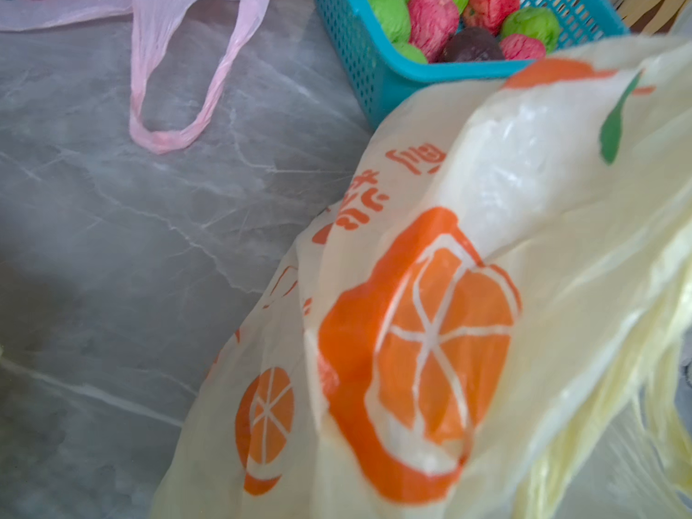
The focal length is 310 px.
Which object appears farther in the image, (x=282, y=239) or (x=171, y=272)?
(x=282, y=239)

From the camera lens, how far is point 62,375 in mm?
208

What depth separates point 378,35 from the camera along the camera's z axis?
0.730 ft

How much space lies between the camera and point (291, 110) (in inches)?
12.43

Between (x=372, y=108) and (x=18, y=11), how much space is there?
0.927 feet

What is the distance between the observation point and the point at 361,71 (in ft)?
0.978

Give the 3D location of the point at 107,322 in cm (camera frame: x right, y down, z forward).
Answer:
(-15.4, 3.8, 22.2)

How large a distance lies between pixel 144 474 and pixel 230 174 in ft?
0.670

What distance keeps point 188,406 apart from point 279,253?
116mm

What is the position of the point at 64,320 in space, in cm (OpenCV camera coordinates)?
(-17.5, 3.6, 21.8)

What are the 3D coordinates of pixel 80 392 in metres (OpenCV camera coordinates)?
(-0.158, 0.075, 0.206)

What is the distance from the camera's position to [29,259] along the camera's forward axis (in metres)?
0.226

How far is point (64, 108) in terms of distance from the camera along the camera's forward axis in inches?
10.54

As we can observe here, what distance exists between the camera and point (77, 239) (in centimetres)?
23.6

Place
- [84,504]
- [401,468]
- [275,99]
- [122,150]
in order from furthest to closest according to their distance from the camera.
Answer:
[275,99]
[122,150]
[84,504]
[401,468]

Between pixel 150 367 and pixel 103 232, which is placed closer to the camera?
pixel 150 367

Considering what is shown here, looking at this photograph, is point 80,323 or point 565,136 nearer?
point 565,136

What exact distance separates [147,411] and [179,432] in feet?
0.075

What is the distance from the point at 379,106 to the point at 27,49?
0.284m

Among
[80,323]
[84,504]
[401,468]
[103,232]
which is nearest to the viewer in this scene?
[401,468]

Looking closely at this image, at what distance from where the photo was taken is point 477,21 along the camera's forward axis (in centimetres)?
39.4

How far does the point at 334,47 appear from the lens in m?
0.360

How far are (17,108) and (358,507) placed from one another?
1.143ft
